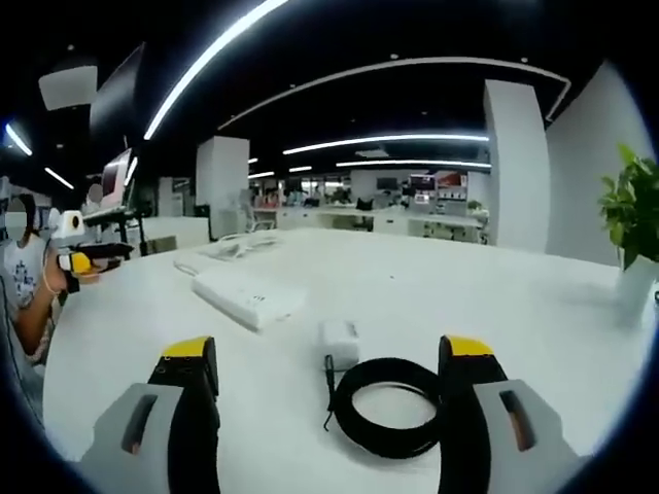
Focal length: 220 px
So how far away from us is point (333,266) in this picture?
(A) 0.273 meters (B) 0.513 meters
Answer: (B) 0.513 meters
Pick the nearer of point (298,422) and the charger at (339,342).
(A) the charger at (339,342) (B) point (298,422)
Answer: (B) point (298,422)
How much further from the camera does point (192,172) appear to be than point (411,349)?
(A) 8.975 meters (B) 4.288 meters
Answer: (B) 4.288 meters
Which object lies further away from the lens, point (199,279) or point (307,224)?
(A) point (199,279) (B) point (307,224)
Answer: (B) point (307,224)
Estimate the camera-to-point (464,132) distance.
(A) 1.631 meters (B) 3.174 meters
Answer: (B) 3.174 meters
